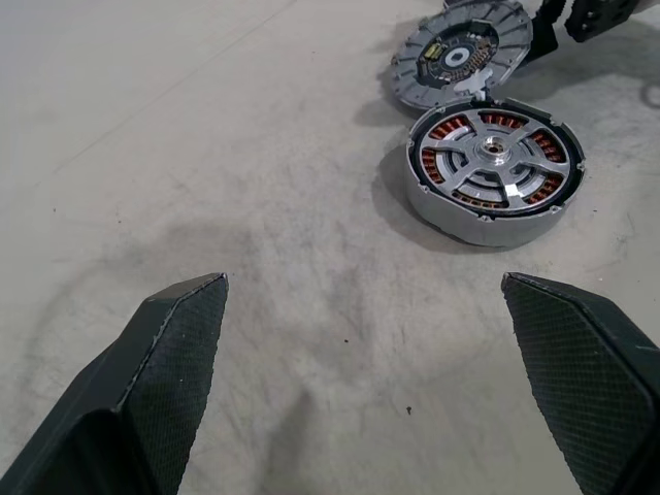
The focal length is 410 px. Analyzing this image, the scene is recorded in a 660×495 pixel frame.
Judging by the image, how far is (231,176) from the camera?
25.9 cm

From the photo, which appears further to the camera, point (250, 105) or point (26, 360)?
point (250, 105)

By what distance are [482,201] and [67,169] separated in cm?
27.2

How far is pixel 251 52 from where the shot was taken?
339 millimetres

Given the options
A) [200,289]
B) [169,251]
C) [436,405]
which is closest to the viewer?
[200,289]

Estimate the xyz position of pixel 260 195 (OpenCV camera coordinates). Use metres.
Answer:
(-0.043, -0.033, 0.247)

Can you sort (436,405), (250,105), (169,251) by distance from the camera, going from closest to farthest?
(436,405) < (169,251) < (250,105)

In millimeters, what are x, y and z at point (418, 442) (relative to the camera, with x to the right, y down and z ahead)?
(35, 78, 162)

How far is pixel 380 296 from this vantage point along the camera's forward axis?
0.660 feet

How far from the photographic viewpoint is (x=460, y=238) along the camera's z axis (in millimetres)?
215

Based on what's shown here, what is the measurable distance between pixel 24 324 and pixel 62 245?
0.050m

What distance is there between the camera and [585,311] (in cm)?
7.3

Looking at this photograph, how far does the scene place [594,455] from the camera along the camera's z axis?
0.068 metres

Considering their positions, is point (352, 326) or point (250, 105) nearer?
point (352, 326)

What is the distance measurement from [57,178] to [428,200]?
0.248 meters

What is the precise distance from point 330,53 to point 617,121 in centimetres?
20.9

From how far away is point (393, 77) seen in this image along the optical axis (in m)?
0.273

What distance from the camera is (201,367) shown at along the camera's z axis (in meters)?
0.085

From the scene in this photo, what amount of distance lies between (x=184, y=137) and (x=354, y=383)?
0.682 ft

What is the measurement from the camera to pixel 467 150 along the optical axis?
211mm

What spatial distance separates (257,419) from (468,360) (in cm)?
9.5

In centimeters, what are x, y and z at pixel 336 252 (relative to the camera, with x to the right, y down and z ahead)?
(0.3, 0.1, 21.8)

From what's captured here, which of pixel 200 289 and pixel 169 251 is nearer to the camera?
pixel 200 289
